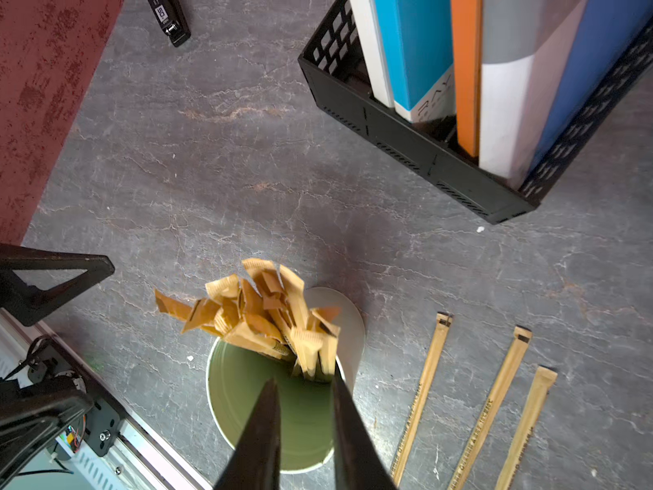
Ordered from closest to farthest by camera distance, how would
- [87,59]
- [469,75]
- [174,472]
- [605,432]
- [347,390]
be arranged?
[347,390], [469,75], [605,432], [174,472], [87,59]

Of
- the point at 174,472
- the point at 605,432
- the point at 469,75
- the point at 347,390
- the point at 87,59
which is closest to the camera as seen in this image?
the point at 347,390

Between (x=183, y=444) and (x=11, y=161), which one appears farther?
(x=11, y=161)

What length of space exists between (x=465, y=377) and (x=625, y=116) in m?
0.293

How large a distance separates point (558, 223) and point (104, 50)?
713 mm

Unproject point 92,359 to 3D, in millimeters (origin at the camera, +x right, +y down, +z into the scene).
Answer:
(-373, 169, 412)

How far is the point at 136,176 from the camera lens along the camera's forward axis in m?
0.418

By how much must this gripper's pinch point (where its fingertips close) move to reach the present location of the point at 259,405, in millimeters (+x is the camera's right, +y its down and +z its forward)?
(-14, -5, -15)

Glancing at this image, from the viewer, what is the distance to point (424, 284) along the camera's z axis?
12.69 inches

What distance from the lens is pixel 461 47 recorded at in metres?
0.169

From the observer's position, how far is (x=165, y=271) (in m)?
0.395

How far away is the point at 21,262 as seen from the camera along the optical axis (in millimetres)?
167

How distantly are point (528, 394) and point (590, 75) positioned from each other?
271mm

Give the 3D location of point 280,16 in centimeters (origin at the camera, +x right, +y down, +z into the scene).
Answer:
(-6.6, -30.4, 38.4)

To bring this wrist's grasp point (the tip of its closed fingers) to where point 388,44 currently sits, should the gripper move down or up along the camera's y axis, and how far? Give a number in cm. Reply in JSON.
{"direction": "up", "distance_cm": 17.6}

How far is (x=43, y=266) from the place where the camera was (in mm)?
173

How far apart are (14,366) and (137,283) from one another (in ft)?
0.952

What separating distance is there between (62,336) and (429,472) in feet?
1.867

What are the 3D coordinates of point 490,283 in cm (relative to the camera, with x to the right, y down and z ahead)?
(17.4, 3.8, 31.0)

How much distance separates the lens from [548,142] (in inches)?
10.35

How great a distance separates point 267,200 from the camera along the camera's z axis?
0.369 meters

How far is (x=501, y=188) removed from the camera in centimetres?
23.4

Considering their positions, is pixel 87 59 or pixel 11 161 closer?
pixel 11 161

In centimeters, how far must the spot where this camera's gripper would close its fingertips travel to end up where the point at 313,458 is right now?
12.5

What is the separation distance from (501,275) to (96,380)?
57.9 cm

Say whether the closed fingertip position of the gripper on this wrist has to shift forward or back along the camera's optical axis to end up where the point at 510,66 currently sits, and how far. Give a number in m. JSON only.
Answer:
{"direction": "forward", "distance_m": 0.050}

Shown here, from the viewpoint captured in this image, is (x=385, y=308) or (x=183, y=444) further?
(x=183, y=444)
